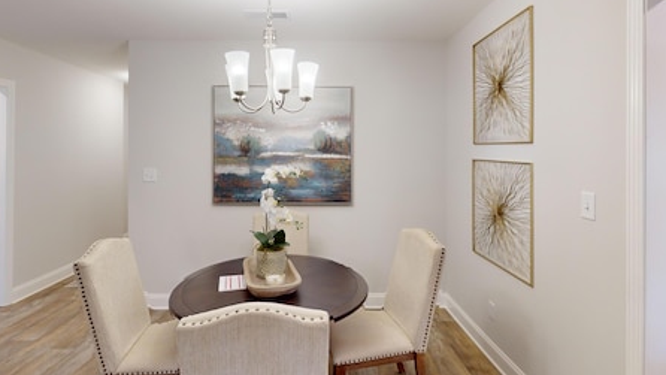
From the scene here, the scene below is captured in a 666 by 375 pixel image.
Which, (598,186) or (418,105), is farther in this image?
(418,105)

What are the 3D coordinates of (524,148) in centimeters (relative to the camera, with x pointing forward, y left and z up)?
(248, -109, 22)

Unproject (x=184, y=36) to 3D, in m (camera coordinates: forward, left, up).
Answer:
(3.62, 1.27, 1.28)

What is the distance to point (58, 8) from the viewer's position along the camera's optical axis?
2.92 m

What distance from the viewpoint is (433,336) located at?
329 centimetres

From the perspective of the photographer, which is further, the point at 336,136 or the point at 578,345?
the point at 336,136

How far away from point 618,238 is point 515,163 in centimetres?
88

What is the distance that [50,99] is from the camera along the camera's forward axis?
4.36 m

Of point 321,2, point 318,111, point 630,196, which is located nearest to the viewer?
point 630,196

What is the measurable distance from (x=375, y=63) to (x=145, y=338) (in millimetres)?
2841

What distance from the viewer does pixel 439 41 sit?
12.6 feet

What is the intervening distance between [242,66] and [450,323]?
105 inches

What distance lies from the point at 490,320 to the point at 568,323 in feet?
3.00

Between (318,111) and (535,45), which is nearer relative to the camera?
(535,45)

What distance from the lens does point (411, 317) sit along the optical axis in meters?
2.26

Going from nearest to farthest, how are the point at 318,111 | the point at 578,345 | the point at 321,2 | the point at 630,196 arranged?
the point at 630,196
the point at 578,345
the point at 321,2
the point at 318,111

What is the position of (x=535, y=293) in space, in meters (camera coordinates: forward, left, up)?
(2.37, -1.10, -0.58)

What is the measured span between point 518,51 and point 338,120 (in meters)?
1.67

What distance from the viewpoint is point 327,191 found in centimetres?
385

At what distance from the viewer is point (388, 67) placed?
3844mm

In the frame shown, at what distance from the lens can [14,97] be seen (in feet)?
12.8

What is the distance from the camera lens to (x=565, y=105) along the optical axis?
2.09 meters

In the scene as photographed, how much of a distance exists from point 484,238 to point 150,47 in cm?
319
